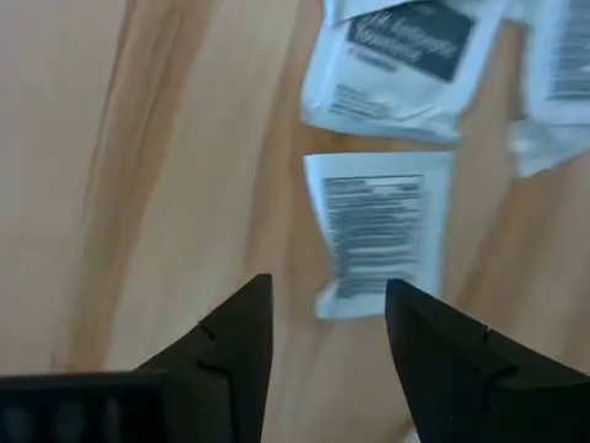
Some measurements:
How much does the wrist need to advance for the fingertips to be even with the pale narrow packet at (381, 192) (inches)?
around 1.1 in
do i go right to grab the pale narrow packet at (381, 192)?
yes
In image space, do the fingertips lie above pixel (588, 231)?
no
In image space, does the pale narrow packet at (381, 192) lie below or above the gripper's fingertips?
above
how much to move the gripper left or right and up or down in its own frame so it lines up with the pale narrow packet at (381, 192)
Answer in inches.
right: 0.7 in, up: 0.8 in
